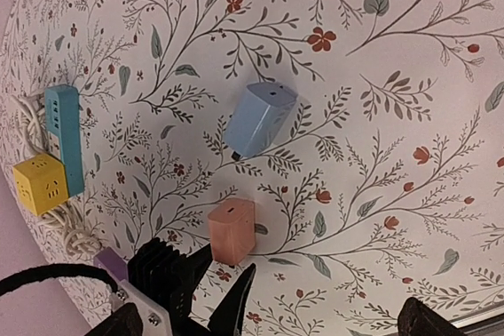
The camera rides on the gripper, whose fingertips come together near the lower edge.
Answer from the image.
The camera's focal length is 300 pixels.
(1) Should the jaws be shifted right to match up with the pink plug at <232, 219>? True or false?
Solution: false
(2) how far do the fingers have to go forward to get to the pink plug at <232, 219>
Solution: about 133 mm
